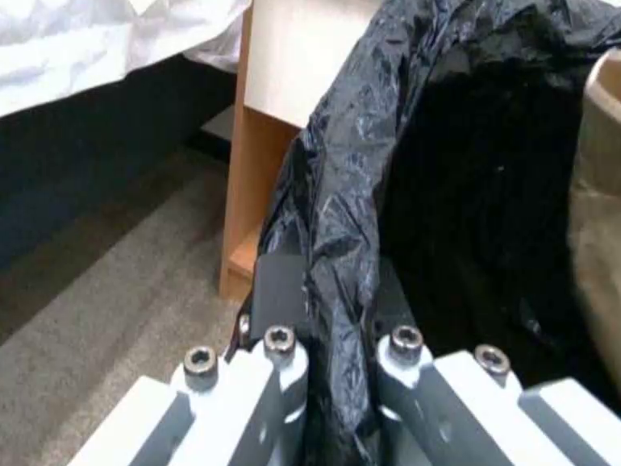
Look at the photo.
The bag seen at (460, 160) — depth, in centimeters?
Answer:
18.3 centimeters
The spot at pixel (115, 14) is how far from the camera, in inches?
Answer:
12.4 inches
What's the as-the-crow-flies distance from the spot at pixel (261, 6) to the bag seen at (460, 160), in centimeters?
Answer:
37.8 centimeters
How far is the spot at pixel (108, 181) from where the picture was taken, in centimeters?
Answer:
47.8 centimeters
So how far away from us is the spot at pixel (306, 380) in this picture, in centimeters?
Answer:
9.1 centimeters
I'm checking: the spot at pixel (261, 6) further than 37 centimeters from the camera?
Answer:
Yes
